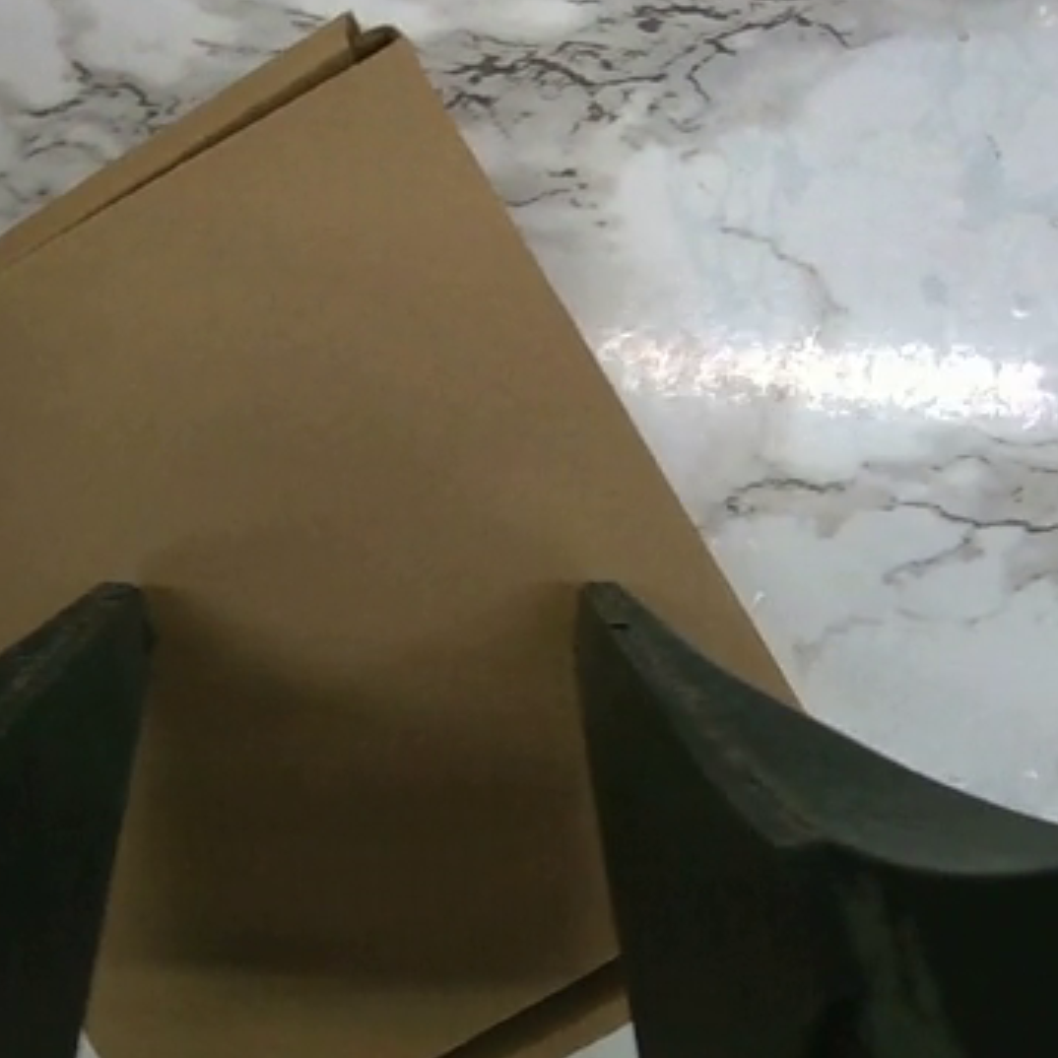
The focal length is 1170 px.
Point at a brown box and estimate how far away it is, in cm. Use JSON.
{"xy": [273, 382], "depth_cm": 15.4}
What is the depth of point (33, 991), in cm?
10.1
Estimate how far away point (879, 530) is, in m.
0.18
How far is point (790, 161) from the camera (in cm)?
18.3
